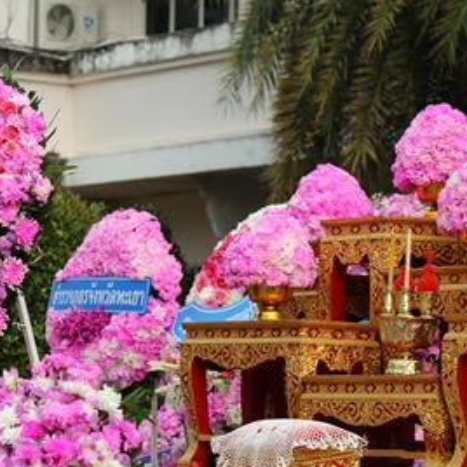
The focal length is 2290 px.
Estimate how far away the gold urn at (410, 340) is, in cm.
963.3
